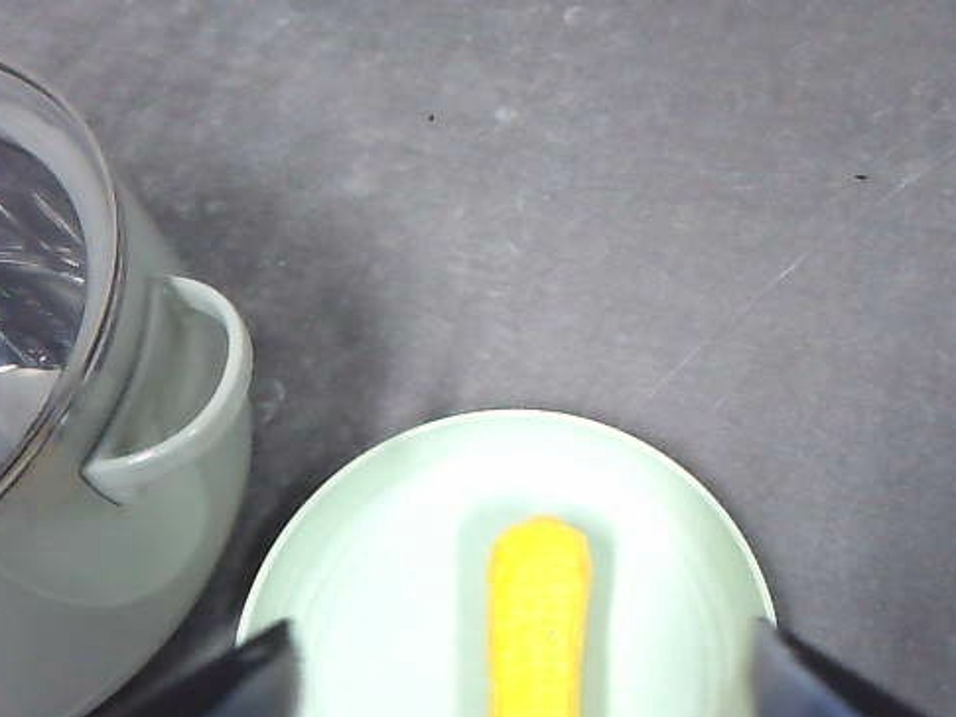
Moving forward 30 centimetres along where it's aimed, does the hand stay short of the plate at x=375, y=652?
No.
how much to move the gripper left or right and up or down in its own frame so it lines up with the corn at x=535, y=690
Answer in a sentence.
The sideways and vertical offset from the gripper's axis to the corn at x=535, y=690 is 0.4 centimetres to the right and 10.9 centimetres down.
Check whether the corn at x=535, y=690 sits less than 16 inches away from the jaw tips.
Yes.
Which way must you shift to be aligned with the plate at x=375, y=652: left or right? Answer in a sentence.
In the photo, the plate at x=375, y=652 is found to the left of the gripper.
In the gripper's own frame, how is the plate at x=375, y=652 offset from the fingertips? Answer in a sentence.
The hand-frame displacement from the fingertips to the plate at x=375, y=652 is 5.9 centimetres to the left, 12.2 centimetres down and 18.6 centimetres forward.
